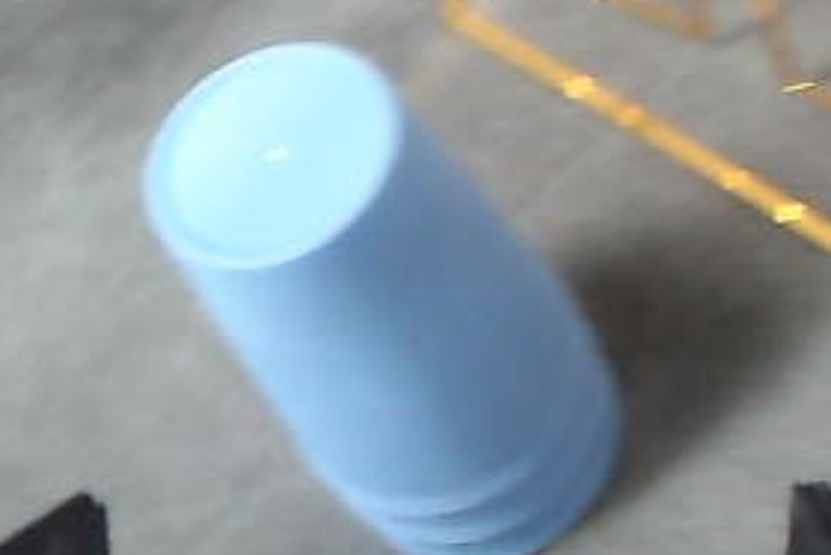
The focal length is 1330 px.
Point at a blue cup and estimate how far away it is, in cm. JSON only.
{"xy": [431, 366], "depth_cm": 30.3}
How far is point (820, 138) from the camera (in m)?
0.406
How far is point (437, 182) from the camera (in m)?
0.285
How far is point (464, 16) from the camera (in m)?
0.478
